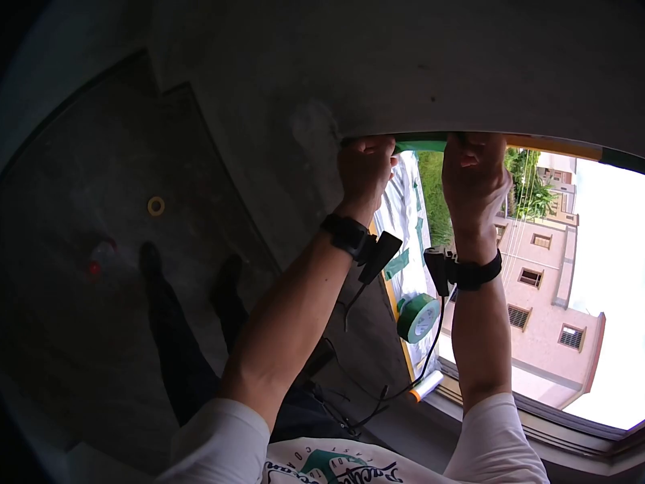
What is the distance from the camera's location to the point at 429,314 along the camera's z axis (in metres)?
0.579

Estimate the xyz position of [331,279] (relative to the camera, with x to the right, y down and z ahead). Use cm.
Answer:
(1.0, 4.2, 27.6)

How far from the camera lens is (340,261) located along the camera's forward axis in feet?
0.926

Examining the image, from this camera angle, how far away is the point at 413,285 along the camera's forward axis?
1.794ft

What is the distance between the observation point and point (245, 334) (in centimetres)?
24.7

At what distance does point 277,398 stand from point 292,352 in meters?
0.060

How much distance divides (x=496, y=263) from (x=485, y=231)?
4.5cm

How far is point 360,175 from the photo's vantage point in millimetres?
298

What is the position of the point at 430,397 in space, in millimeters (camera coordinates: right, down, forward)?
(413, 626, 777)

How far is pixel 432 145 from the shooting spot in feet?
1.072

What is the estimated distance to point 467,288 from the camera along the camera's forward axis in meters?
0.268

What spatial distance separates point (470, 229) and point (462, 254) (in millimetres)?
36

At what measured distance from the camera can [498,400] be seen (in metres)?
0.204

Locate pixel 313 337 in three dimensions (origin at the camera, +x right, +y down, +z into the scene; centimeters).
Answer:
(-1.1, 11.1, 27.4)

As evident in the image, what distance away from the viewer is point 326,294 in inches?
10.79

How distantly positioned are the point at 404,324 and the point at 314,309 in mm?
363
